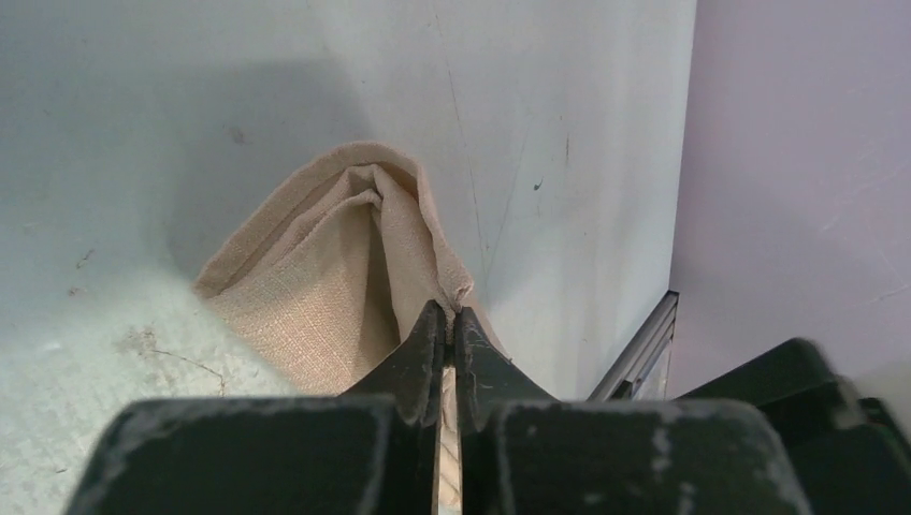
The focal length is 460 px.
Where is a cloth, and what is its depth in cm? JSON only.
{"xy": [327, 273], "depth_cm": 15.8}
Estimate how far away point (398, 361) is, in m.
0.10
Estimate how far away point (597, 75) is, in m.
0.35
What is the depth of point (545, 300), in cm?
35.1
